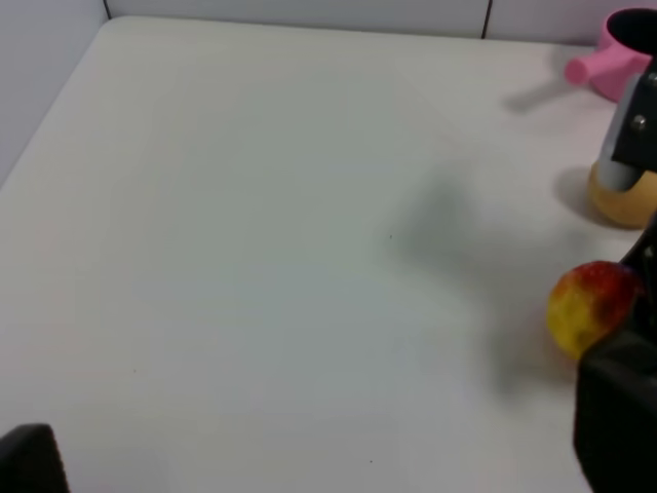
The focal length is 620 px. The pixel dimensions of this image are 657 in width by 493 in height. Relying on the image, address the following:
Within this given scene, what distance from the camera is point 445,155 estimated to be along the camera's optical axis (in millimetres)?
584

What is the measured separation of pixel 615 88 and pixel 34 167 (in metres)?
0.555

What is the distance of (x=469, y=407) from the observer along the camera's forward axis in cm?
41.1

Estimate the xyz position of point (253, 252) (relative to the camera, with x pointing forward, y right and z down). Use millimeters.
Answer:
(497, -65, 1)

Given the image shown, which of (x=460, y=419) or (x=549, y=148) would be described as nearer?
(x=460, y=419)

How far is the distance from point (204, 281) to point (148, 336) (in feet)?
0.194

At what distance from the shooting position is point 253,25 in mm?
744

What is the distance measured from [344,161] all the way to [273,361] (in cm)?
21.9

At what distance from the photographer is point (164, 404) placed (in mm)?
412

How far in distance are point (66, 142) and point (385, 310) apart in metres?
0.350

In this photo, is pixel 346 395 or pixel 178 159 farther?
pixel 178 159

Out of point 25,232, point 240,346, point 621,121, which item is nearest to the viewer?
point 621,121

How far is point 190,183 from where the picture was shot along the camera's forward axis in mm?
552

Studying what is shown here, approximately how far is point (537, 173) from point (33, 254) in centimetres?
43.4

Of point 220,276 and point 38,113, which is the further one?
point 38,113

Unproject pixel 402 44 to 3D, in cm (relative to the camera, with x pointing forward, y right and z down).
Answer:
(71.7, 7.9, -23.6)

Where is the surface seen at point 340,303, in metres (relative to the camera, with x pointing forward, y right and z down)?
(0.464, 0.005, 0.040)

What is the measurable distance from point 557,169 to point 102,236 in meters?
0.401

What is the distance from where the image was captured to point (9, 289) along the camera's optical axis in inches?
18.72

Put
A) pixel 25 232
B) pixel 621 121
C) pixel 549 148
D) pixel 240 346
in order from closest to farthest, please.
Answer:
pixel 621 121, pixel 240 346, pixel 25 232, pixel 549 148

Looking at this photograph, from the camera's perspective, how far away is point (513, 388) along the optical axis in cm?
42.1

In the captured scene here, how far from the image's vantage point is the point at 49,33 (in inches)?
24.41

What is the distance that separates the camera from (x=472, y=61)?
0.695 m
